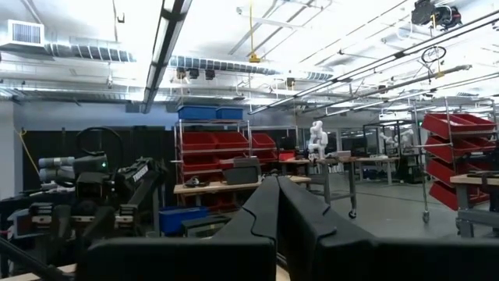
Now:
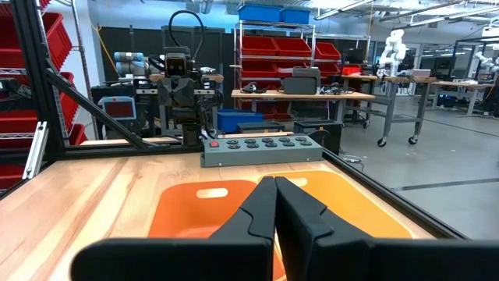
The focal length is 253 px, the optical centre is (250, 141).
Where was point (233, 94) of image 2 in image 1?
[175, 191]
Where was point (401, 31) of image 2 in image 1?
[320, 122]
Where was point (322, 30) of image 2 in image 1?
[256, 123]
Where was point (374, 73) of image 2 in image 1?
[306, 157]
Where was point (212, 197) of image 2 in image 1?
out of view
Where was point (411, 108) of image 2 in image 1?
[344, 182]
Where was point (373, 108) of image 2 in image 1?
[312, 188]
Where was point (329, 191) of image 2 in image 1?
out of view
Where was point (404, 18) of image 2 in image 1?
[320, 110]
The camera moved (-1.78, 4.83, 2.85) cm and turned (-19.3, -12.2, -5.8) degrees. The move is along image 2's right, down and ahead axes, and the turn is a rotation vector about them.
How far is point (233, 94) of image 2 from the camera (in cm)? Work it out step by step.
In image 1: (175, 191)
Lens distortion: small
Corrected for the turn = (175, 191) rotated by (19.3, 12.2, 5.8) degrees = (231, 100)
Parallax in y = 100 - 94 = 6 px, too small to triangulate
Depth by eye ≈ 291.3 cm
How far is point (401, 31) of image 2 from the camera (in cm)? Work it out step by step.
In image 1: (320, 122)
Lens distortion: small
Corrected for the turn = (320, 122) rotated by (19.3, 12.2, 5.8) degrees = (399, 36)
Parallax in y = 36 - 31 = 5 px, too small to triangulate
Depth by eye ≈ 300.9 cm
